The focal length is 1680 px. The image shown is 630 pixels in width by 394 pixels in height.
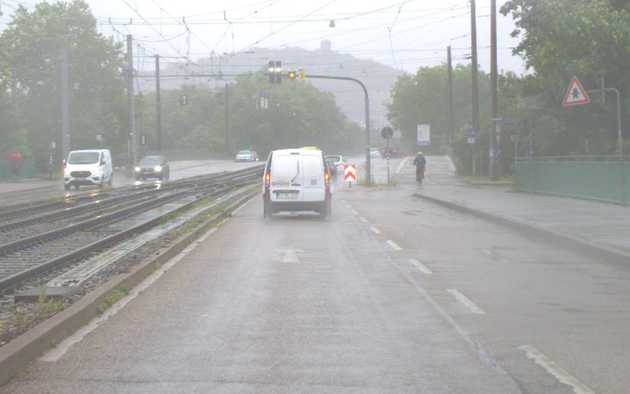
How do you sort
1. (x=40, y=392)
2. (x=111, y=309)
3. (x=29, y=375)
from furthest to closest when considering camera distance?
(x=111, y=309) > (x=29, y=375) > (x=40, y=392)

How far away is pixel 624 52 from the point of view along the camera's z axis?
2191 inches

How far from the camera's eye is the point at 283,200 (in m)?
42.2

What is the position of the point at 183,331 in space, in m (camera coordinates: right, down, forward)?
(-1.15, 1.17, 14.73)

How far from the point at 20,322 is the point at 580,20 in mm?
42729

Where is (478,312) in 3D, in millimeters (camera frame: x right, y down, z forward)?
(1636, 1153, 16810)

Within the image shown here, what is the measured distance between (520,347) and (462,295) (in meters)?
5.03

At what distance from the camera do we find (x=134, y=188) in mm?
70419

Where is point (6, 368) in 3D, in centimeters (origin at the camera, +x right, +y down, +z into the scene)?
(-204, 113, 1111)

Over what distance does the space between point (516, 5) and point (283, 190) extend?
83.3 feet

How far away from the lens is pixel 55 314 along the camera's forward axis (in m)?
15.5

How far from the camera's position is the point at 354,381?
1159cm

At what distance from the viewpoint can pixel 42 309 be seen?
16463 mm

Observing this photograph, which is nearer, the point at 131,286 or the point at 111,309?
the point at 111,309

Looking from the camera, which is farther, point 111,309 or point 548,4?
point 548,4

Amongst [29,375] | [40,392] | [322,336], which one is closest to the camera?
[40,392]

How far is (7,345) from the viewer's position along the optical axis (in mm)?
12786

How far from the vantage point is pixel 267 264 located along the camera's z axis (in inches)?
954

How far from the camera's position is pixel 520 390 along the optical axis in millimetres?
11263

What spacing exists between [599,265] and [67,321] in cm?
1175

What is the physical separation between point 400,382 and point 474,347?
233 cm

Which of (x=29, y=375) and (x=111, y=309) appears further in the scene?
(x=111, y=309)

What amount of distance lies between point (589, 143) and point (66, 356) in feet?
148
